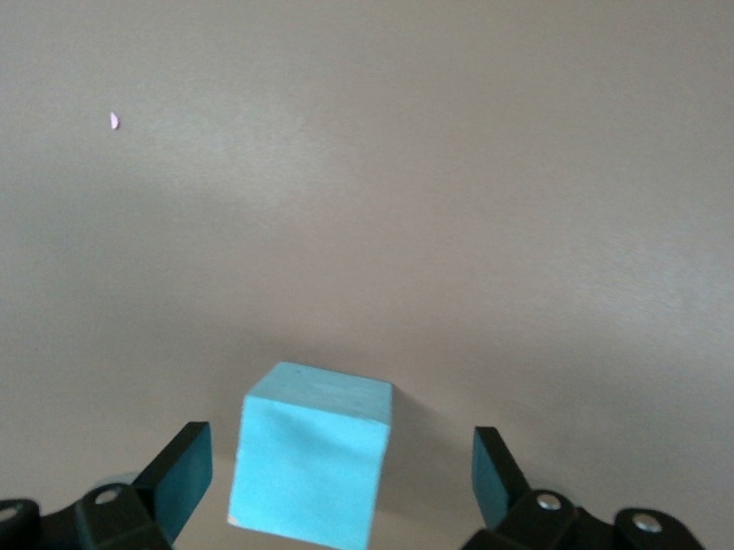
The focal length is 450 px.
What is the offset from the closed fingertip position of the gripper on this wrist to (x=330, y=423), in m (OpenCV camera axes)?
(-0.006, -0.004, 0.017)

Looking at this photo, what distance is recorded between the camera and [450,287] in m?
0.234

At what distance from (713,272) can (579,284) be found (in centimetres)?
6.7

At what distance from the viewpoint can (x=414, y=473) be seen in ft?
0.791

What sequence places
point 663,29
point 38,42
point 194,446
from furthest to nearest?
point 38,42, point 663,29, point 194,446

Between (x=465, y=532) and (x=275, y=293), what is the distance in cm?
16.6

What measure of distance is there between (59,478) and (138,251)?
0.142 meters

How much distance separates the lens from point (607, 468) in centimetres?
23.4

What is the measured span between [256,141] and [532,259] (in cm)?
15.8

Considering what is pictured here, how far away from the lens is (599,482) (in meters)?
0.234

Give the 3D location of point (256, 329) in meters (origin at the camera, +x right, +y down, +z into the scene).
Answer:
(-0.062, 0.027, 0.242)

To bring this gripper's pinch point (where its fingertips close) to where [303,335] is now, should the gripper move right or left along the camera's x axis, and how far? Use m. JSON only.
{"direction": "left", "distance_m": 0.026}

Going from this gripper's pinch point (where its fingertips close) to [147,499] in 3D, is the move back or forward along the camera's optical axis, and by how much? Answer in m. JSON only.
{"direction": "back", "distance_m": 0.052}

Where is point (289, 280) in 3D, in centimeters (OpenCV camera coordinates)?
(-4.4, 0.0, 24.0)

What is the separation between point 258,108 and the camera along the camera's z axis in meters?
0.235

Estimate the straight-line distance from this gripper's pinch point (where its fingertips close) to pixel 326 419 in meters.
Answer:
0.019

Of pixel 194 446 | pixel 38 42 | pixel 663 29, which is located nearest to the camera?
pixel 194 446

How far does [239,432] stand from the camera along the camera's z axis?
0.247 m

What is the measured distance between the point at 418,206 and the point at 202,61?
139 mm

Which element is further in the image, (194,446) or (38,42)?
(38,42)

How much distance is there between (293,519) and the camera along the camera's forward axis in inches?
7.24

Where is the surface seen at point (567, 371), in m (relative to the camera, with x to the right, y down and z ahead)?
(0.103, 0.048, 0.232)

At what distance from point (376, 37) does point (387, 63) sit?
0.015m

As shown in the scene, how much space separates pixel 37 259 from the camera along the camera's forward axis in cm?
24.8

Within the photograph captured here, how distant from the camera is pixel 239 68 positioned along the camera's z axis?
23.4 cm

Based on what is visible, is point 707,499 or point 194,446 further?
point 707,499
